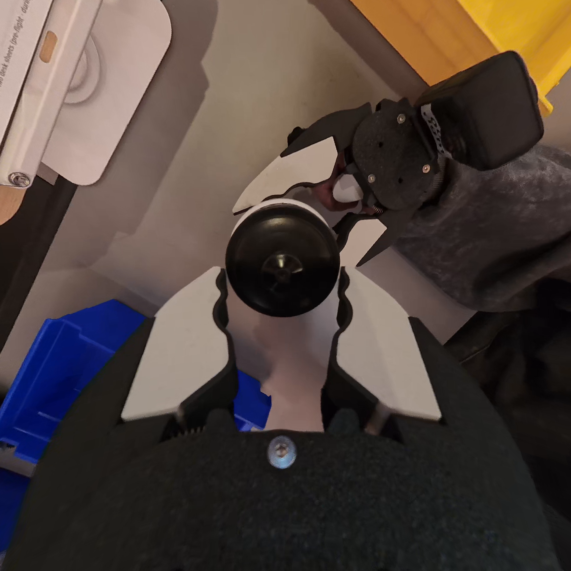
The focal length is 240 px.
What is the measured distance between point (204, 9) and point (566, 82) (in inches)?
17.30

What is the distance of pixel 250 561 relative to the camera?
3.7cm

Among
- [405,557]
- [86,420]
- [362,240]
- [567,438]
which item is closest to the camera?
[405,557]

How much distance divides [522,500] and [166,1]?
0.444 m

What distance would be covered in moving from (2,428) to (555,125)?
0.809 metres

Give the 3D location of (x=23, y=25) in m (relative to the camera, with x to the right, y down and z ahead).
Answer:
(-0.169, -0.168, 0.154)

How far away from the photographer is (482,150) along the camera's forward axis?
0.111m

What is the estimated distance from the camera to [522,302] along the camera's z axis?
1.224 ft

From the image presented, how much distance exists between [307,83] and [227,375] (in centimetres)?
34.6

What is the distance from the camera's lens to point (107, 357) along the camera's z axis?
0.383 metres

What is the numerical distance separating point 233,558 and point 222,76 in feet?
1.254

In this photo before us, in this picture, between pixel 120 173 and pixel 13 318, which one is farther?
pixel 13 318

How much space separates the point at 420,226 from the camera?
0.262 metres

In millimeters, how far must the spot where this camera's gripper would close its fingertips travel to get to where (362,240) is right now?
92

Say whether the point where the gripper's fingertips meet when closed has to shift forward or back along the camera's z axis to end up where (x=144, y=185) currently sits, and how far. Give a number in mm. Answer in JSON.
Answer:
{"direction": "forward", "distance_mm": 170}

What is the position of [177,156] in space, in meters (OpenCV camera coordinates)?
(-0.137, -0.164, 0.304)

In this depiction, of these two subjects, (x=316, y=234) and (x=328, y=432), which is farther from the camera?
(x=316, y=234)

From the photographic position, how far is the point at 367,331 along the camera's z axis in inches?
3.27

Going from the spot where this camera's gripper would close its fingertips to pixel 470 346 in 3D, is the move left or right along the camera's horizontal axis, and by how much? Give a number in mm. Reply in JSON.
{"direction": "right", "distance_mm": 324}

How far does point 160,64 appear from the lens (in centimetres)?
27.6

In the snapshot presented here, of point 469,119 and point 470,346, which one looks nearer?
point 469,119

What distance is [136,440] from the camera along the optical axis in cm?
5.4

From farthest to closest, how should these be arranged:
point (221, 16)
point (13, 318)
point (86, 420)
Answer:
point (13, 318) > point (221, 16) > point (86, 420)

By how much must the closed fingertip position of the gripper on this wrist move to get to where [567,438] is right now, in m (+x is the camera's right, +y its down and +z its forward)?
(0.373, 0.211, 0.172)

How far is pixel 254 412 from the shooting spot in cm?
32.7

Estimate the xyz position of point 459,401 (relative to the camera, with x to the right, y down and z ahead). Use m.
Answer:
(0.045, 0.030, 0.062)

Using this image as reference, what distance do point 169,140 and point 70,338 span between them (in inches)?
11.19
